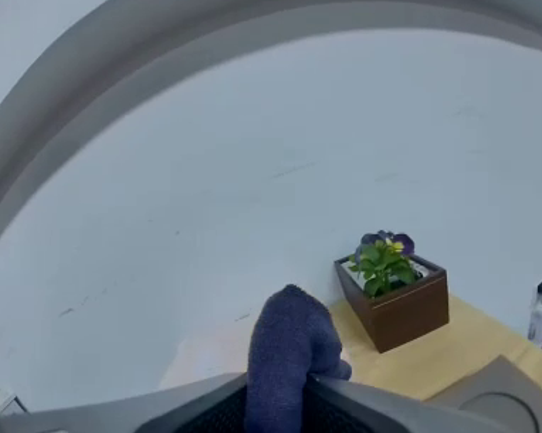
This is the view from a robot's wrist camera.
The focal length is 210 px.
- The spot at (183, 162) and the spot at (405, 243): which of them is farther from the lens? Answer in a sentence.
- I think the spot at (183, 162).
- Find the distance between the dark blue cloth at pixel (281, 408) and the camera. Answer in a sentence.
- It's 2.5 in away.
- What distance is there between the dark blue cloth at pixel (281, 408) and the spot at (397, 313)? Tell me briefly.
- roughly 10.0 in
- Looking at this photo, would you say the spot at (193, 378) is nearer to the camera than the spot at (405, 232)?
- yes
